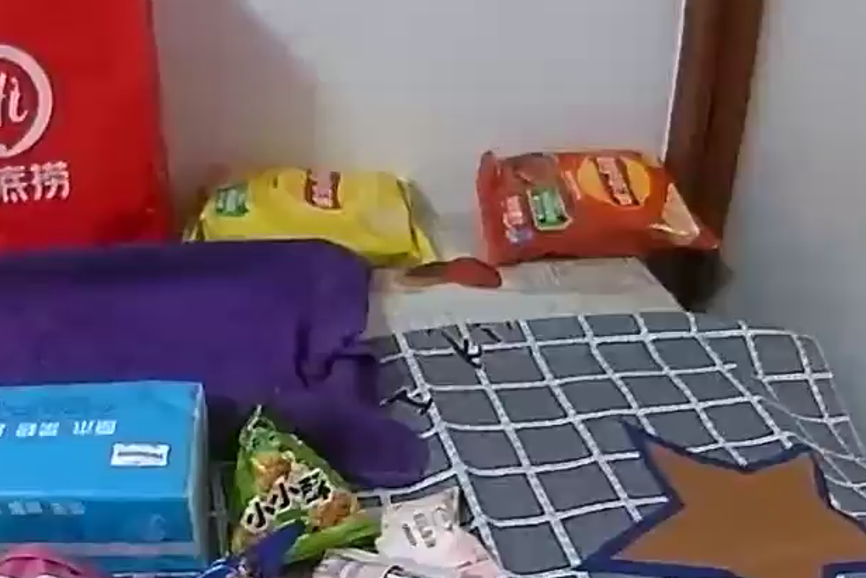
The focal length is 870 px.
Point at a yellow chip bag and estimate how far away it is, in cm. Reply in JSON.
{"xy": [359, 213], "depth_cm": 66.3}
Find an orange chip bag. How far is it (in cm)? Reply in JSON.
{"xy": [547, 206], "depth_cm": 68.2}
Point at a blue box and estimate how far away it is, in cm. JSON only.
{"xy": [94, 473], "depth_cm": 37.4}
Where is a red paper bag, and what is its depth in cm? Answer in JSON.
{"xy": [0, 61], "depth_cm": 53.2}
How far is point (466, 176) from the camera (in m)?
0.754
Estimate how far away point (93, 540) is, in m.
0.379
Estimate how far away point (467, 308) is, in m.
0.611
